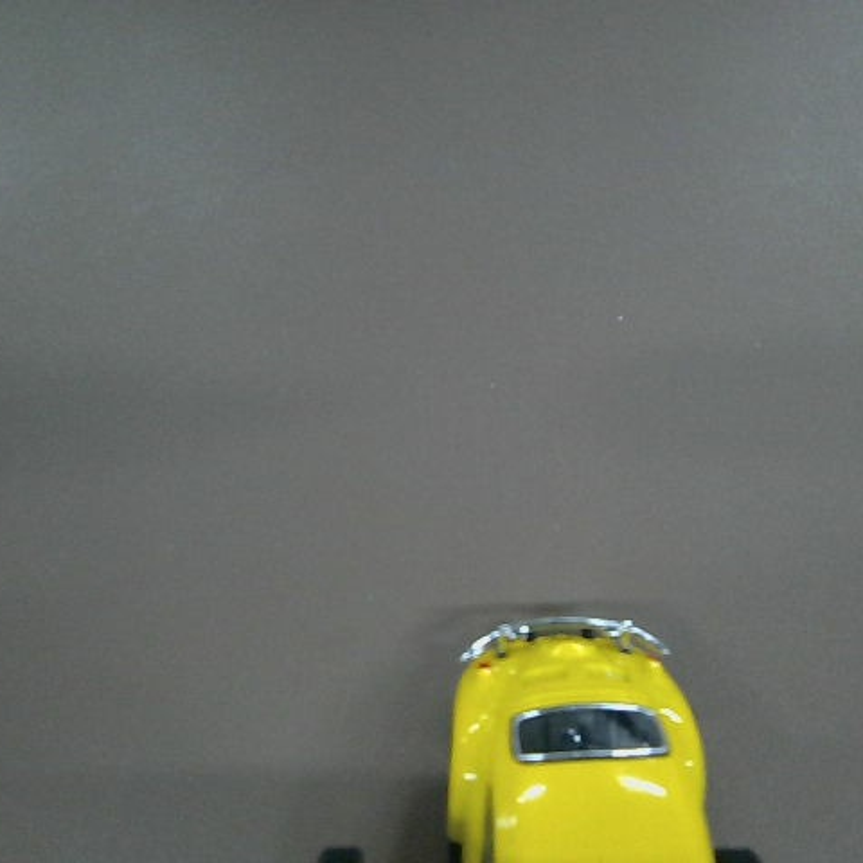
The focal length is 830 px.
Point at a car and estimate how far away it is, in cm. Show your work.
Location: (576, 750)
Opposite edges: (452, 739), (700, 739)
Size in the image = 700 - 452 = 248 px
Real size ≈ 4.3 cm
Depth = focal length · real size / size in the image = 830 · 4.3 / 248 = 14.4 cm
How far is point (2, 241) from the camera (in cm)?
21.9
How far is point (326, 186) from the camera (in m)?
0.23
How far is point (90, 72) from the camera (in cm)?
24.6
